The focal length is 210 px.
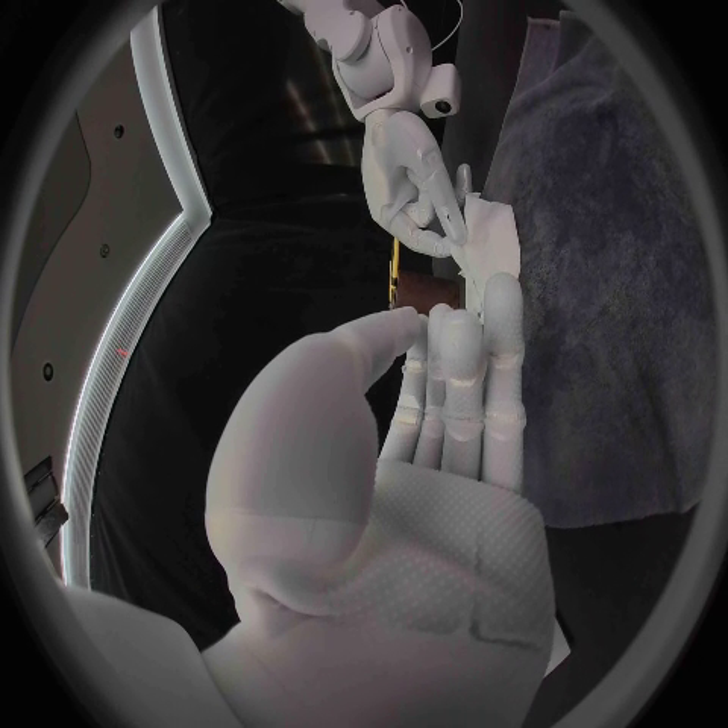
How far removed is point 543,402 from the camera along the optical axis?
12.5 cm

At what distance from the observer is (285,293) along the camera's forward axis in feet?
3.065

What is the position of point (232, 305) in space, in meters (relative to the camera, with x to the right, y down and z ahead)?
(-0.661, -0.233, 0.883)

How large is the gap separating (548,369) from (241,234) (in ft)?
4.959

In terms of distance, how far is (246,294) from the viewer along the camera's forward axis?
91.3 cm

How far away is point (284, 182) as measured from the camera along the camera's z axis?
99.7 cm

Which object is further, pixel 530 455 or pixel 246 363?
pixel 246 363

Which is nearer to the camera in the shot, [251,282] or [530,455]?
[530,455]

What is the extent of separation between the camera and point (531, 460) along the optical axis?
0.131m

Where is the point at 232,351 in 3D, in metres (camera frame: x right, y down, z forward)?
(-0.580, -0.046, 0.787)

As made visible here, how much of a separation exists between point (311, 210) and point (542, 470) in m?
1.390

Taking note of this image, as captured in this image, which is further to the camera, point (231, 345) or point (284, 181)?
point (284, 181)

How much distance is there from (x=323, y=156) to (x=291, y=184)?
25.7 centimetres

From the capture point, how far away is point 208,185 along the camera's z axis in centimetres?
97.1

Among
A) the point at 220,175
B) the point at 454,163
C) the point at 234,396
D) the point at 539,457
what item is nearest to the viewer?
the point at 539,457

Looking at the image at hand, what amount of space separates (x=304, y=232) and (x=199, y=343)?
0.758 metres

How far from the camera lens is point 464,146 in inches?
10.71

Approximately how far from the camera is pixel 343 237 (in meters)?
1.094

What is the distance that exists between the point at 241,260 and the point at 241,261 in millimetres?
12

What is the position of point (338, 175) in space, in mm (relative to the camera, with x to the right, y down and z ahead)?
(-153, -843, 962)

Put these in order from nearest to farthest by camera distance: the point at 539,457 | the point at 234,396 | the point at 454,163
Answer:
the point at 539,457, the point at 454,163, the point at 234,396

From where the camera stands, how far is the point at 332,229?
1117 millimetres

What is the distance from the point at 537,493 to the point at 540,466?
0.018m
